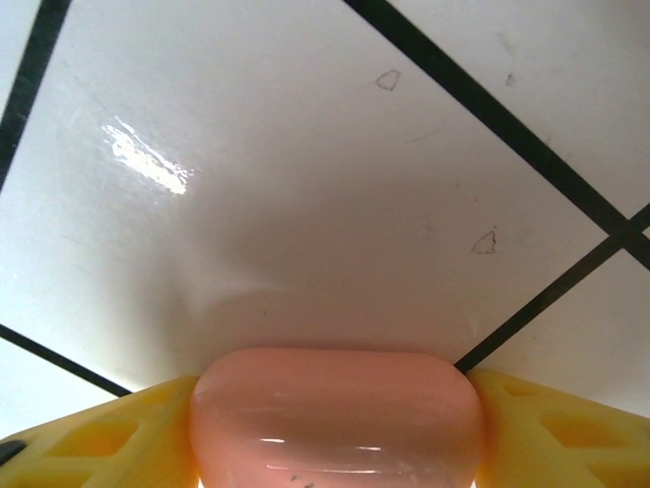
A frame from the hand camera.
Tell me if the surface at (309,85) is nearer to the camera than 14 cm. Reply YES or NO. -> YES.
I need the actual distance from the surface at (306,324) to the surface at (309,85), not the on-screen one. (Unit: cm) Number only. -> 4.7
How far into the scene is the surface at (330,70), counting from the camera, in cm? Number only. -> 6.3
